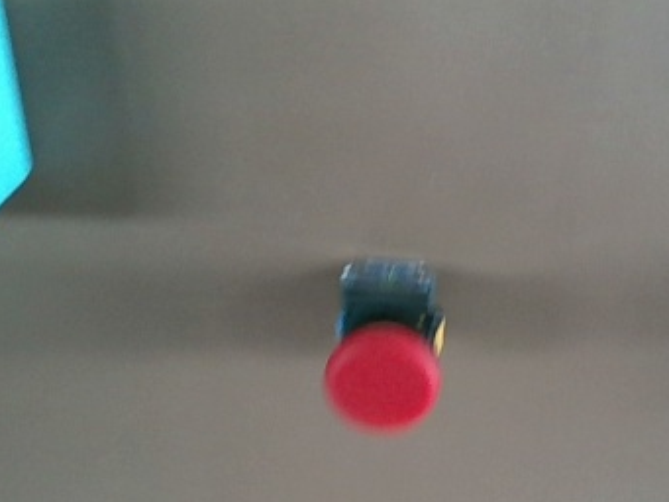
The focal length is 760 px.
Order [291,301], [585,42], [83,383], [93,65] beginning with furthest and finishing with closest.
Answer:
[83,383] → [291,301] → [93,65] → [585,42]

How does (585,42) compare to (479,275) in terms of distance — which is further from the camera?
(479,275)

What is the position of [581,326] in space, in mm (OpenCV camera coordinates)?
(107, 32, 317)

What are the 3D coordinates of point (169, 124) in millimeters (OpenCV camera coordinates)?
(-61, -47, 302)

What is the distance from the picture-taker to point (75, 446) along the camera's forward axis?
1.194 ft

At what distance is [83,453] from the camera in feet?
1.20

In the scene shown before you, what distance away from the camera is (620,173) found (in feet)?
0.96

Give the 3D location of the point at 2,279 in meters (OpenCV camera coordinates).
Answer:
(-0.137, 0.013, 0.334)

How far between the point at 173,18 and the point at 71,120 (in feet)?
0.19

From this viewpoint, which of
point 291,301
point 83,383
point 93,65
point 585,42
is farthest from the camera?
point 83,383

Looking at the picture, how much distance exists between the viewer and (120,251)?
324 mm

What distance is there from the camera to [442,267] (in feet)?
1.03

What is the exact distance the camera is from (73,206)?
1.045ft

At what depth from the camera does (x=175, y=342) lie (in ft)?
1.11

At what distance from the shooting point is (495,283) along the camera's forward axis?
313 millimetres

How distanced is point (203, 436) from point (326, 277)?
0.10 meters

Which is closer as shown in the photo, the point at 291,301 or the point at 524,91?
the point at 524,91

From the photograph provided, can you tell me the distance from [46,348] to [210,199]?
104 mm

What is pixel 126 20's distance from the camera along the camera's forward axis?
29.0 cm

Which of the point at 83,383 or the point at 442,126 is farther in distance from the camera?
the point at 83,383

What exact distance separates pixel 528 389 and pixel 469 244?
7.5cm

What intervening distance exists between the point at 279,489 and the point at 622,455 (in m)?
0.17

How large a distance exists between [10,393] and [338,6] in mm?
224
